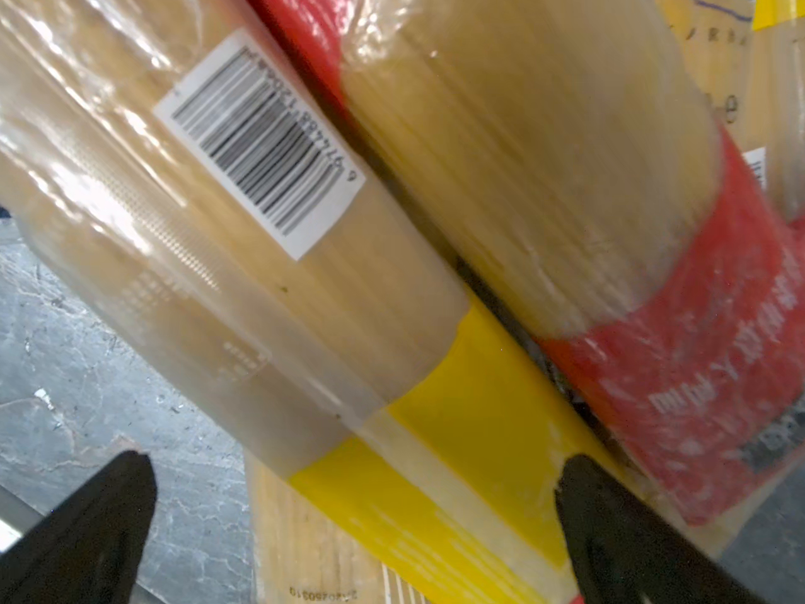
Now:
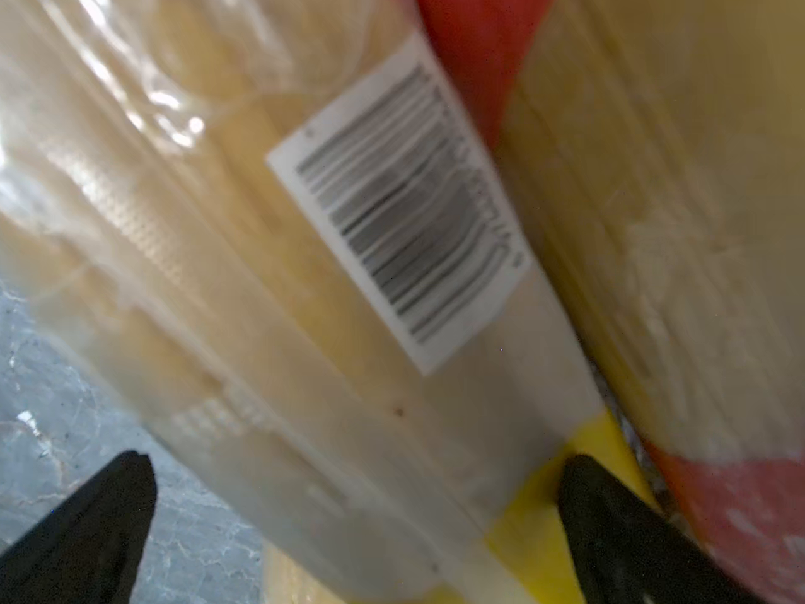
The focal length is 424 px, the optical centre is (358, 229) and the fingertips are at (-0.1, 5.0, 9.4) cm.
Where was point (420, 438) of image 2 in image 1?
[309, 313]
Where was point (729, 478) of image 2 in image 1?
[587, 348]
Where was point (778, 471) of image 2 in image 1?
[614, 332]
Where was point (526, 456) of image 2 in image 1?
[416, 345]
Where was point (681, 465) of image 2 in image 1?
[556, 347]
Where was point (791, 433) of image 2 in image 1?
[617, 297]
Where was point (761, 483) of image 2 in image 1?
[609, 346]
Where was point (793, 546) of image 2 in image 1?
[659, 404]
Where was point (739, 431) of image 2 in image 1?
[576, 300]
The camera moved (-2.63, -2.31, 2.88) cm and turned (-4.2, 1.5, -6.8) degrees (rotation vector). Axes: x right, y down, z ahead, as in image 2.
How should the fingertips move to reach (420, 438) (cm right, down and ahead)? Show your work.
In image 1: (309, 313)
Lens distortion: small
With the camera's turn undone = (309, 313) rotated by (4.2, -1.5, 6.8) degrees = (291, 274)
Shift in y = 274 - 438 = -164 px
Pixels from centre = 274 - 229 = 45 px
Depth = (focal length * move down - pixels from centre * move ahead) / shift = (424 * (-2.31) - 45 * 2.88) / (-164) = (-979.44 - 129.6) / (-164) = -1109.04 / (-164) = 6.8 cm
Right of the camera: about 1.0 cm
Down from the camera: about 3.1 cm
Offset = (right, down, depth) - fingertips = (1.0, 3.1, 6.8) - (-0.1, 5.0, 9.4) = (1.1, -1.9, -2.6) cm
If I closed now, would that point be between the fingertips? no
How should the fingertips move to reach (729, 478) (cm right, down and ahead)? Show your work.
In image 1: (587, 348)
Lens distortion: small
With the camera's turn undone = (587, 348) rotated by (4.2, -1.5, 6.8) degrees = (555, 338)
Shift in x = 555 - 729 = -174 px
Pixels from centre = 555 - 358 = 197 px
Depth = (focal length * move right - pixels from centre * move ahead) / shift = (424 * (-2.63) - 197 * 2.88) / (-174) = (-1115.12 - 567.36) / (-174) = -1682.48 / (-174) = 9.7 cm
Right of the camera: about 8.6 cm
Down from the camera: about 5.3 cm
Offset = (right, down, depth) - fingertips = (8.6, 5.3, 9.7) - (-0.1, 5.0, 9.4) = (8.7, 0.3, 0.3) cm
If I closed now, would that point be between the fingertips? no
